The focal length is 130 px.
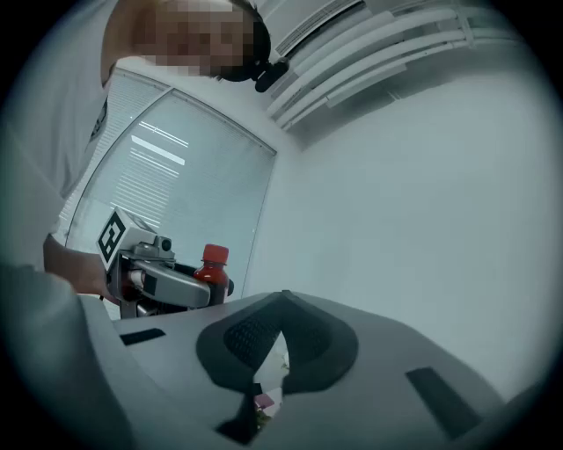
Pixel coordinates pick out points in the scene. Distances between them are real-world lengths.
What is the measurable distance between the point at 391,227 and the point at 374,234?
9.2 cm

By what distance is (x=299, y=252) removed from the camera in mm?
968

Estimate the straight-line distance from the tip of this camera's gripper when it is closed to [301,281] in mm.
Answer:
835

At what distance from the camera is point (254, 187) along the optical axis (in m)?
1.006

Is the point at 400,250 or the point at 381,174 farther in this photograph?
the point at 381,174

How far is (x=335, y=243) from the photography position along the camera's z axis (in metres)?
0.771

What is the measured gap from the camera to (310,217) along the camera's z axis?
1005 millimetres

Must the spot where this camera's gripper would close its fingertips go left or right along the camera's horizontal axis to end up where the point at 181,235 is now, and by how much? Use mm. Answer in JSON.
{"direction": "left", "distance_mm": 594}

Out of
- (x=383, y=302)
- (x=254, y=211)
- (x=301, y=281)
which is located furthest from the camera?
(x=254, y=211)

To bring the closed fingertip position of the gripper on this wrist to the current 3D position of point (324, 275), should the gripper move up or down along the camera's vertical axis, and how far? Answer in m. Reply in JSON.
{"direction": "down", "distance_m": 0.254}

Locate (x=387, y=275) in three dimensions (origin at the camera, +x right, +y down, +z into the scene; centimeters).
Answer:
(48.3, 23.5, 50.1)

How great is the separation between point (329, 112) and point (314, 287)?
1865 mm

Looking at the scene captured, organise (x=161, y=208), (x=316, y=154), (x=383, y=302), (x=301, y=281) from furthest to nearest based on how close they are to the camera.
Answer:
(x=316, y=154), (x=301, y=281), (x=161, y=208), (x=383, y=302)

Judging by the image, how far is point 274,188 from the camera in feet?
3.654

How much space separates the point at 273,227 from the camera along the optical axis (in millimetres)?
1053

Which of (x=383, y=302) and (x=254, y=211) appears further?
(x=254, y=211)

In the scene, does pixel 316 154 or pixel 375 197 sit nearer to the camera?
pixel 375 197

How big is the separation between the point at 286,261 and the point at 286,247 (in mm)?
117

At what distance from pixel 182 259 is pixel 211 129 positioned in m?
0.943

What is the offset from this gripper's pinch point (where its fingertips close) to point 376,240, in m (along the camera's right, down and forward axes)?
(0.485, 0.026, 0.487)

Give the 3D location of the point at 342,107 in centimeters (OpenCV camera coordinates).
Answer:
(66.2, -130.4, 112.0)

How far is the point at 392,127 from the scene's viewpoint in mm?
644

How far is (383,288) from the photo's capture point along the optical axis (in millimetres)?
491

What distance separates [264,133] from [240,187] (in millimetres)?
638

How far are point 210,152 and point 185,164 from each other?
20.3cm

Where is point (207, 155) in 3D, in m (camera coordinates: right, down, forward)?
(-0.530, -0.489, 0.796)

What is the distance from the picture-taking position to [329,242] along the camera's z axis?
808mm
